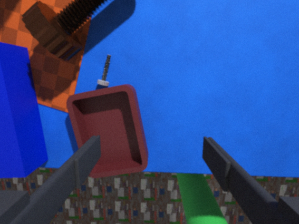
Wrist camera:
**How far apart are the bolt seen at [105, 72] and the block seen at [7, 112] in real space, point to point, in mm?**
97 millimeters.

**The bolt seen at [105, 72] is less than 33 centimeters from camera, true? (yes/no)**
Yes.

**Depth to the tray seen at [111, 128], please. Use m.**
0.191 meters.

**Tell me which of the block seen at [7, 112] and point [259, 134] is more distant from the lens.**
Point [259, 134].

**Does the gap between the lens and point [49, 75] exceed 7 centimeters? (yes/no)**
Yes.

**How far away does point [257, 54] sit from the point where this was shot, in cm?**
17.2 centimeters.

